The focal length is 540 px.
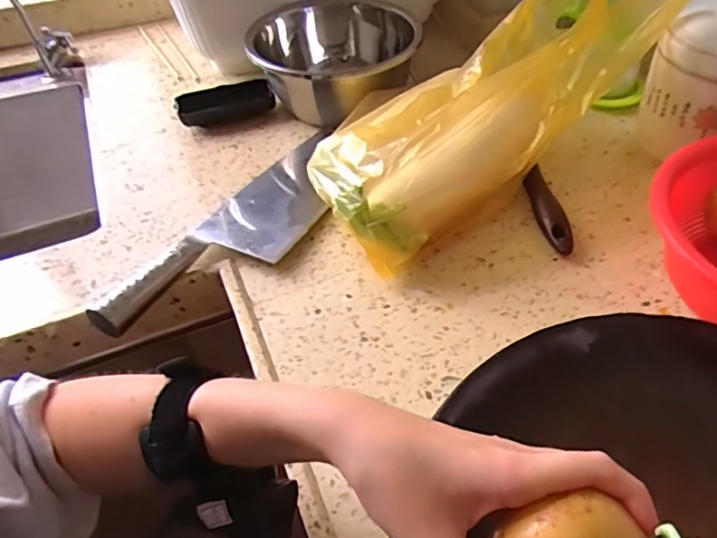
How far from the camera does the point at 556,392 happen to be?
33.3cm

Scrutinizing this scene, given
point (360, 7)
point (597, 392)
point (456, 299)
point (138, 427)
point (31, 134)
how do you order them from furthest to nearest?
point (31, 134) → point (360, 7) → point (456, 299) → point (597, 392) → point (138, 427)

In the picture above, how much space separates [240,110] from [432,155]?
325 millimetres

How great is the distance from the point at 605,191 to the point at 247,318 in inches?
14.64

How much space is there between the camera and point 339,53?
0.690 meters

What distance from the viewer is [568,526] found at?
20.0cm

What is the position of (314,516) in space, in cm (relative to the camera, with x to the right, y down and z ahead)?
(-2.6, 15.5, 34.0)

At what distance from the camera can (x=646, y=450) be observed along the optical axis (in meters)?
0.300

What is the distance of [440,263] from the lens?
1.597 feet

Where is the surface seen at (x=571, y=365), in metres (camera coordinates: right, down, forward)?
(0.145, 0.065, 0.347)

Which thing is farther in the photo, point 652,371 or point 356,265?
point 356,265

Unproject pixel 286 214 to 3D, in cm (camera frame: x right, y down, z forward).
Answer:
(-6.5, -5.2, 53.6)

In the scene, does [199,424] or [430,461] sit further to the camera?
[199,424]

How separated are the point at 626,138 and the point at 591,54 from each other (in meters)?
0.152

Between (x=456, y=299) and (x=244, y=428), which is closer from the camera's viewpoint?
(x=244, y=428)

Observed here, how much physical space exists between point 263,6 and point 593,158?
478 millimetres

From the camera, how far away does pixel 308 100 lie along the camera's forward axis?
2.044 ft

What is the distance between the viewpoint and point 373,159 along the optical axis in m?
0.456

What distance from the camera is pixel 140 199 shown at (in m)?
0.599

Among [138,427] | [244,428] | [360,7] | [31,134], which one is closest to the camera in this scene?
[244,428]

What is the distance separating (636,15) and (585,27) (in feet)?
0.180

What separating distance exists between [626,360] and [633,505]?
16.0 centimetres

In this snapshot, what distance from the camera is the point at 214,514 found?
1.006ft
